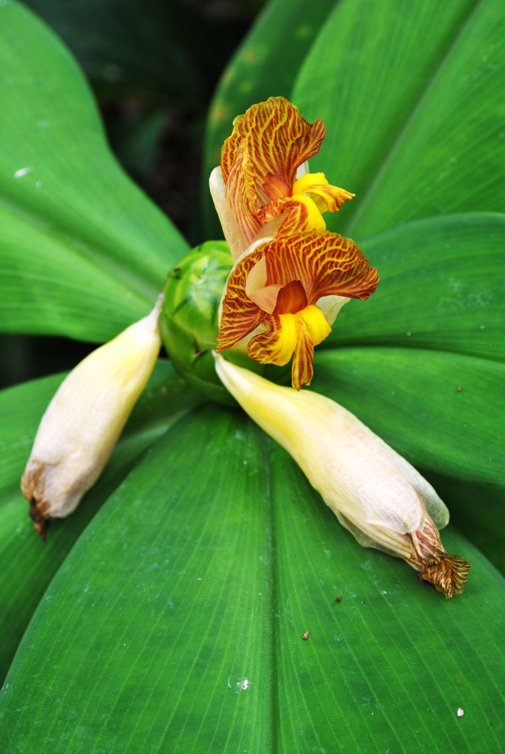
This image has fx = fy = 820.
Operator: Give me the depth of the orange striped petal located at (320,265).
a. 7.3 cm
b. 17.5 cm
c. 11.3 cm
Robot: b
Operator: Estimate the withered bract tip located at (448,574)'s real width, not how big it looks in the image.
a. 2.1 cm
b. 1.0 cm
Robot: b
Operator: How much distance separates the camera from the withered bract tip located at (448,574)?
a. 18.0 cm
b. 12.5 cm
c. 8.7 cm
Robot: a
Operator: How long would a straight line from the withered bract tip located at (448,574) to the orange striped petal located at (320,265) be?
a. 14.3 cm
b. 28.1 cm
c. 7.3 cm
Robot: c
